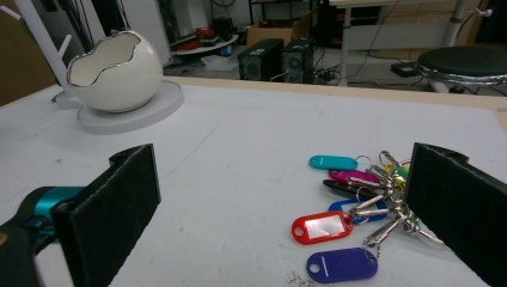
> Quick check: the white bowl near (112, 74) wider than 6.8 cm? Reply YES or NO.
YES
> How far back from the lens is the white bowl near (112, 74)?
Close to 13.2 in.
